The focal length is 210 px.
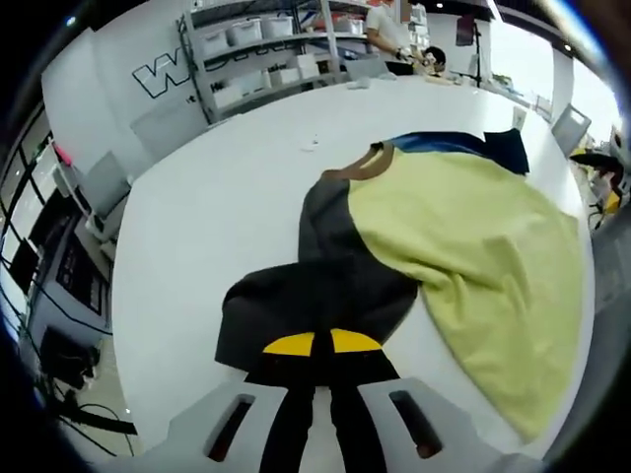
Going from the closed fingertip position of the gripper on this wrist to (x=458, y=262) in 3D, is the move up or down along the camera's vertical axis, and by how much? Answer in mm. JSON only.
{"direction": "up", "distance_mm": 26}

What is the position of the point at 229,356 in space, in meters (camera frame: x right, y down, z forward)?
(-0.060, 0.080, 0.114)

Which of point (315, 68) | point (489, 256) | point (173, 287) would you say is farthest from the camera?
point (315, 68)

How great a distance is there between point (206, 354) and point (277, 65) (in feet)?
9.96

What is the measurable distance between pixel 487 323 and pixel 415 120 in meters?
0.50

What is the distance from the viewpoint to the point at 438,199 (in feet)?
0.76

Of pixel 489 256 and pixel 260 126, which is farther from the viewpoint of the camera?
pixel 260 126

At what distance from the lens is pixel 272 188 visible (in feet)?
1.01

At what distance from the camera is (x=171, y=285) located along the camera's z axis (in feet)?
0.70

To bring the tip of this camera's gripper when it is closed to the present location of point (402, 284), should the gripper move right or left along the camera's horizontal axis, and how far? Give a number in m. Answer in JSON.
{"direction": "right", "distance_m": 0.073}

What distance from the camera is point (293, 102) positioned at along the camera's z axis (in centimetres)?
72.6

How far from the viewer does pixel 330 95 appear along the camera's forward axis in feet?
2.42

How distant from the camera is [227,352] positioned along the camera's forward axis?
0.380ft

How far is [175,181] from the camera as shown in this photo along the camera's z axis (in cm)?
42.4

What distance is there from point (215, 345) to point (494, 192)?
0.40 m

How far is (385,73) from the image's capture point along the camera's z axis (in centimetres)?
112.3

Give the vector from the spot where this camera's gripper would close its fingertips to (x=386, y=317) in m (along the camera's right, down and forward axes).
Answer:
(0.055, 0.013, 0.025)

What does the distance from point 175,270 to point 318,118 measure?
50.1cm

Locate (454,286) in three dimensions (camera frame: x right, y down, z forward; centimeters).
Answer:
(11.9, 4.4, 15.4)

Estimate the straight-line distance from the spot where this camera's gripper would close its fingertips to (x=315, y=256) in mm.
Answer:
79

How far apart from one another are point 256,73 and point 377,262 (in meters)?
2.35

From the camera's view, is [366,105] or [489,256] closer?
[489,256]

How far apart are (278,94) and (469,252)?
2.76 meters

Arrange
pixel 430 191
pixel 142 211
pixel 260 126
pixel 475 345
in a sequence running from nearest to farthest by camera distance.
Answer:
pixel 475 345, pixel 430 191, pixel 142 211, pixel 260 126

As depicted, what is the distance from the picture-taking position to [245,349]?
0.12 meters

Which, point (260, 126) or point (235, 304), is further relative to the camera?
point (260, 126)

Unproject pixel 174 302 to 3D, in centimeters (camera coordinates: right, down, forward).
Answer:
(-17.4, 7.8, 19.7)
